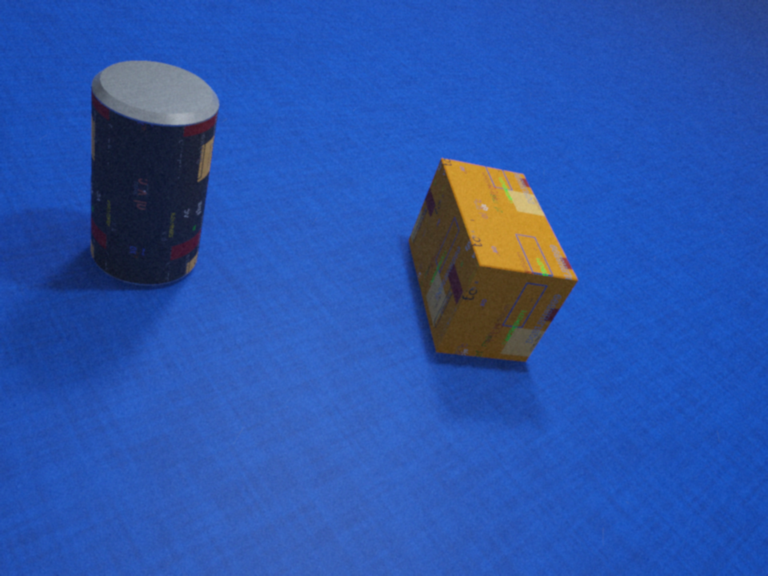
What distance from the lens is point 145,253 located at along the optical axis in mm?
388

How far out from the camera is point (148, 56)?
25.02 inches

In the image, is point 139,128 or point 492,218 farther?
point 492,218

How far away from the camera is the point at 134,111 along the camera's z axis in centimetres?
33.1

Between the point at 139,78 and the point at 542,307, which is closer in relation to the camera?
the point at 139,78

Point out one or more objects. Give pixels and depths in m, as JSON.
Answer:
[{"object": "can", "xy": [150, 170], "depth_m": 0.351}]

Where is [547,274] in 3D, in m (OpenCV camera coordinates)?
(0.102, -0.008, 0.406)

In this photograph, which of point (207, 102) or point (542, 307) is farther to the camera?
point (542, 307)

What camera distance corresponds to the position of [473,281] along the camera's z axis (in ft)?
1.315

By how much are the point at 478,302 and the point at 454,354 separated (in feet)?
0.160

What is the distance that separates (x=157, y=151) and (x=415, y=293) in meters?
0.214

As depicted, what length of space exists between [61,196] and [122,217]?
0.361 feet

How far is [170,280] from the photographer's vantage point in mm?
412

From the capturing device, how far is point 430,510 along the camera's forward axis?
350mm

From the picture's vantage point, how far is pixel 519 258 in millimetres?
410

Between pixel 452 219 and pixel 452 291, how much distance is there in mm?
52

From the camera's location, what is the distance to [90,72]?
58.2 cm

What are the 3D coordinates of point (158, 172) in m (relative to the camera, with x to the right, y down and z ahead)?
(-0.123, -0.063, 0.353)
